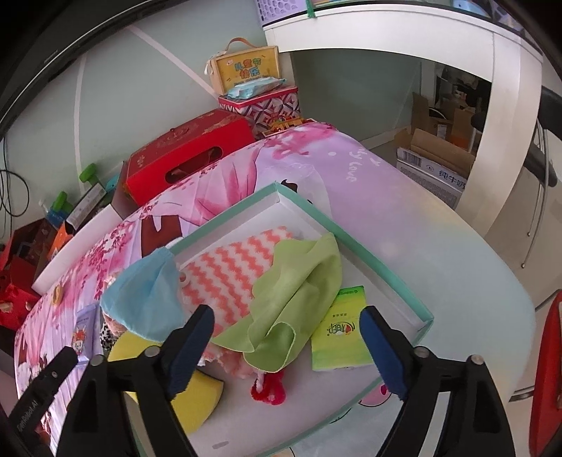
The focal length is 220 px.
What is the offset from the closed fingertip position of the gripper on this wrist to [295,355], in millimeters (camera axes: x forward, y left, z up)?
(7, -6, -37)

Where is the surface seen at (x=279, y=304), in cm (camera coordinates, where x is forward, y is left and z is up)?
(14.0, 0.4, -3.7)

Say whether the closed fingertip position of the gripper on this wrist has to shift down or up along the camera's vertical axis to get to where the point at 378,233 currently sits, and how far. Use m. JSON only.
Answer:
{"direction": "up", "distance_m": 0.053}

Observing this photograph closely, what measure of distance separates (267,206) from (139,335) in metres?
0.211

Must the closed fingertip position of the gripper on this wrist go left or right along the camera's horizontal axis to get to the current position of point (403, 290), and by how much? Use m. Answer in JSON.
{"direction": "right", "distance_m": 0.097}

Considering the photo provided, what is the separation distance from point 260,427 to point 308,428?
0.040 meters

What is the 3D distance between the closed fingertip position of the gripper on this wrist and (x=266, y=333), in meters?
0.023

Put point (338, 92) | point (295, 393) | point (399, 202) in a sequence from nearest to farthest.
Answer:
point (295, 393), point (399, 202), point (338, 92)

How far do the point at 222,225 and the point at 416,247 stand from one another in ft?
0.750

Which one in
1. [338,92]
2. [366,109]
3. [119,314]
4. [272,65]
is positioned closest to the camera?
[119,314]

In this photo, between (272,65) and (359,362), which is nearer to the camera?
(359,362)

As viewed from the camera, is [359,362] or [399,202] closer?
[359,362]

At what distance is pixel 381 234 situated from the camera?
0.226 metres

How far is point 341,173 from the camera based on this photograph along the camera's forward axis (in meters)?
0.300

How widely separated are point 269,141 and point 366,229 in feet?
0.966

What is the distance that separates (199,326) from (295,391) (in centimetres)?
11.1

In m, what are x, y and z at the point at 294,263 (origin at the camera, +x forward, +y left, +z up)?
(0.170, -0.008, -0.012)

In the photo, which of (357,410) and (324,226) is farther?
(324,226)

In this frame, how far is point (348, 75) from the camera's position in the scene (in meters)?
0.744

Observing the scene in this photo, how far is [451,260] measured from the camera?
7.47 inches

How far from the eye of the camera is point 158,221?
324 millimetres

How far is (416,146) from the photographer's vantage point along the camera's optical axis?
0.490 metres

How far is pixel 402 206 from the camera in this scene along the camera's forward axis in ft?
0.807

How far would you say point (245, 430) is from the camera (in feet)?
0.434

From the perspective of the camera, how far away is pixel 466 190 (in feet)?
0.945

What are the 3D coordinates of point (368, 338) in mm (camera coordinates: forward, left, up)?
(94, -41, -44)

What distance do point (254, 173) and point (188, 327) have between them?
0.299m
